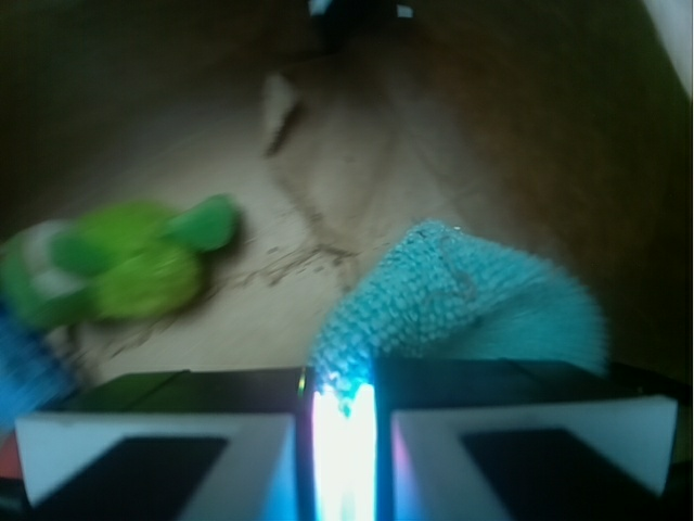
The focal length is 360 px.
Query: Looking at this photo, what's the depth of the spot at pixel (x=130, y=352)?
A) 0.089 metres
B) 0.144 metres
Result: B
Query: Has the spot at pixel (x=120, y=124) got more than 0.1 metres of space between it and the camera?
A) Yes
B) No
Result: A
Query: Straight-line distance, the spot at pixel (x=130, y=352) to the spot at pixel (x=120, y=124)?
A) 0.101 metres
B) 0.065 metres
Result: A
